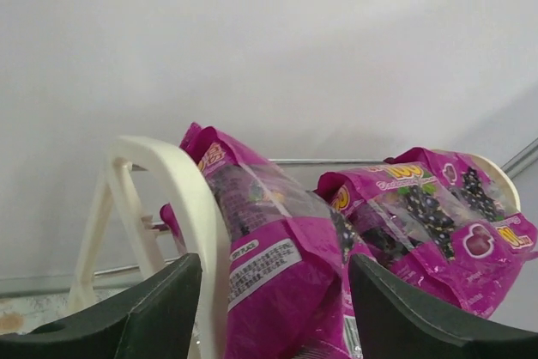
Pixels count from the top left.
jaw tip to the bag at x=285, y=283 distance (metres) = 0.012
